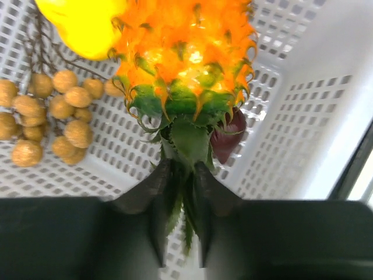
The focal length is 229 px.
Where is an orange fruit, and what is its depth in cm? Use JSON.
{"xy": [186, 46], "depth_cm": 11.1}
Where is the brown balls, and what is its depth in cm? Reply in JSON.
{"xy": [52, 111], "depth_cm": 21.7}
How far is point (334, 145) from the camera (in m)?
0.139
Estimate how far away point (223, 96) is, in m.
0.122
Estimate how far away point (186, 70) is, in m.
0.114
